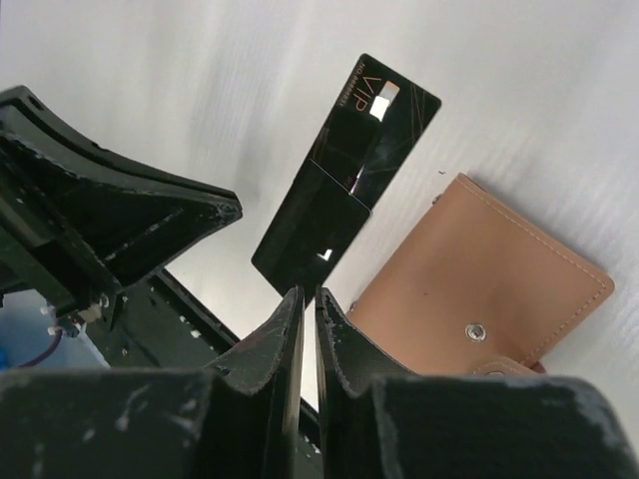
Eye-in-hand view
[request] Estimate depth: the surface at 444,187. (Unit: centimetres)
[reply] 19.1 cm.
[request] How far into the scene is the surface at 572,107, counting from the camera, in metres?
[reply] The camera is 0.157 m from the surface at 572,107.
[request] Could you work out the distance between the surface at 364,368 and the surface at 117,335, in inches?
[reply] About 14.4 in, straight-line.
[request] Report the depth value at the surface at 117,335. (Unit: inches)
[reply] Its depth is about 14.7 in.
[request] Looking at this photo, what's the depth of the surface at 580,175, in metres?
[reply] It's 0.159 m away.
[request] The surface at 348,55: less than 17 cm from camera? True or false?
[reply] False
